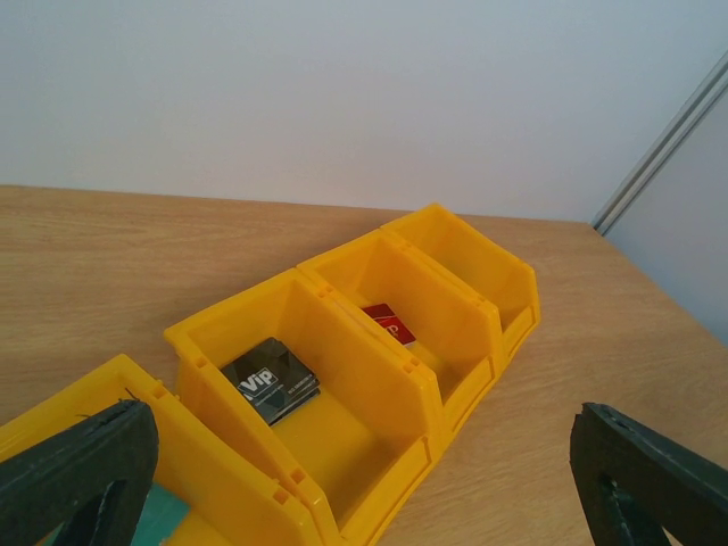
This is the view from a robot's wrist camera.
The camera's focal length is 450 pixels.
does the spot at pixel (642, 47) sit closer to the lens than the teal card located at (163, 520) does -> Nope.
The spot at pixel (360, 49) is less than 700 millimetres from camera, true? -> Yep.
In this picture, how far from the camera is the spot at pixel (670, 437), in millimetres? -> Approximately 477 millimetres.
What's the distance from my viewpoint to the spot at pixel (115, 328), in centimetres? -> Approximately 35.6 centimetres.
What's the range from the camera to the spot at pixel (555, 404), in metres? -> Approximately 0.457 metres.
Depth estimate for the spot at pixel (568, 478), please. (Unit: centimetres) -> Approximately 39.1 centimetres.
